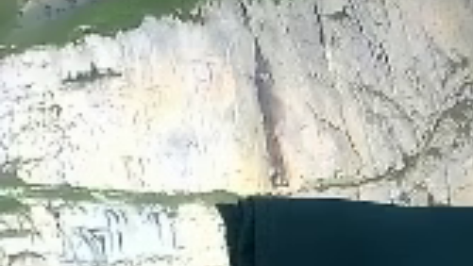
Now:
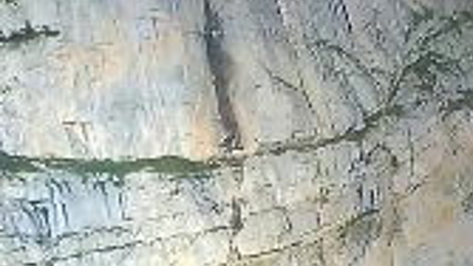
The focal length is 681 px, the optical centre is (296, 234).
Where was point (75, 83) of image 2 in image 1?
[134, 120]
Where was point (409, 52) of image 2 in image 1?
[446, 98]
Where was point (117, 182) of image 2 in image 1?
[170, 213]
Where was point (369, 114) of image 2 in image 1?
[408, 155]
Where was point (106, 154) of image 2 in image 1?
[160, 187]
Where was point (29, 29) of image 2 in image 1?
[94, 71]
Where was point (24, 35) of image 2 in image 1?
[89, 76]
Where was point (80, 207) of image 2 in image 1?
[135, 236]
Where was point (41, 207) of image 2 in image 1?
[98, 235]
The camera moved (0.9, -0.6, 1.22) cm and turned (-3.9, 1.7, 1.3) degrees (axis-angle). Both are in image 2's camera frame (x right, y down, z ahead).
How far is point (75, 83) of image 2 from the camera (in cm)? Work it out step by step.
Same point in image 1: (134, 120)
Lens distortion: small
With the camera's turn undone = (134, 120) rotated by (3.9, -1.7, -1.3) degrees = (107, 75)
Parallax in x = 107 − 75 = 32 px
Pixels from centre = 107 − 296 = -189 px
Depth = (focal length × move right − pixels from centre × move ahead) ÷ parallax = (681 × 0.9 − (-189) × 1.22) ÷ 32 = (612.9 − (-230.58)) ÷ 32 = 843.48 ÷ 32 = 26.4 cm
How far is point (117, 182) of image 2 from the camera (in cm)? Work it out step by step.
Same point in image 1: (170, 213)
Lens distortion: small
With the camera's turn undone = (170, 213) rotated by (3.9, -1.7, -1.3) degrees = (147, 169)
Parallax in x = 147 − 117 = 30 px
Pixels from centre = 147 − 296 = -149 px
Depth = (focal length × move right − pixels from centre × move ahead) ÷ parallax = (681 × 0.9 − (-149) × 1.22) ÷ 30 = (612.9 − (-181.78)) ÷ 30 = 794.68 ÷ 30 = 26.5 cm
